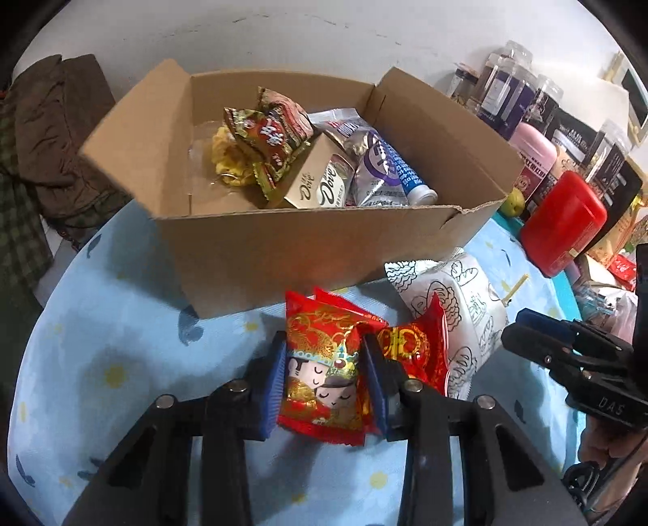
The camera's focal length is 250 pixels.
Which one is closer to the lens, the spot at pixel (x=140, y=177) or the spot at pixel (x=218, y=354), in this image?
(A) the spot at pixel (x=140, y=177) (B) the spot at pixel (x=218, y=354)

A

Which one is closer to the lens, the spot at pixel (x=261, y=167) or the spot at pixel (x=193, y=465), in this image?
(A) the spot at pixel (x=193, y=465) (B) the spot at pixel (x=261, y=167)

A

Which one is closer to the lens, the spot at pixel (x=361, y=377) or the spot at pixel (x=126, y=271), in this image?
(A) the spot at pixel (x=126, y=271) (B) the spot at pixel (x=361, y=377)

B

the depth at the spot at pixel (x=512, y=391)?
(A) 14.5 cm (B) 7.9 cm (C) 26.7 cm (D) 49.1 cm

A

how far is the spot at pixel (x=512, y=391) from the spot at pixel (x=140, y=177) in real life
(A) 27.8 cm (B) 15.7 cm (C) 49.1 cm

A

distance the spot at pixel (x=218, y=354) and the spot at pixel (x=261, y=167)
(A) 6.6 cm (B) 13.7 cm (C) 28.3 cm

B

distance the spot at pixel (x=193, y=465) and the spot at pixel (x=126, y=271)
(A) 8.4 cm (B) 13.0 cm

B

